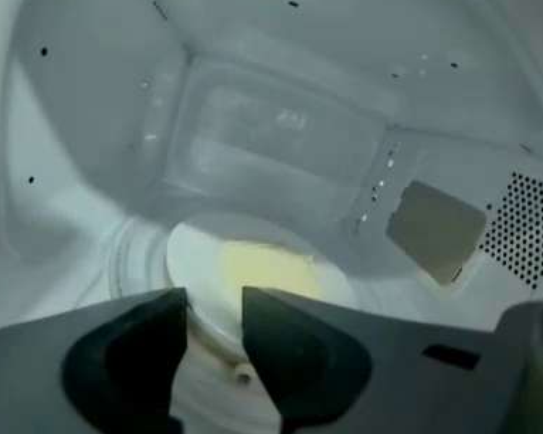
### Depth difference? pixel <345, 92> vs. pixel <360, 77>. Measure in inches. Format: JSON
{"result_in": 1.4}

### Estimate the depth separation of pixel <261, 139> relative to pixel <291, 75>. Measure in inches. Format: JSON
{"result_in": 1.9}

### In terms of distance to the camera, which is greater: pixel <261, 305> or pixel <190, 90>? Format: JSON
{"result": "pixel <190, 90>"}

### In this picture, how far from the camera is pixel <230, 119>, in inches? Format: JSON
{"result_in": 9.2}

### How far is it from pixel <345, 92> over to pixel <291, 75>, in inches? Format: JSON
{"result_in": 2.5}

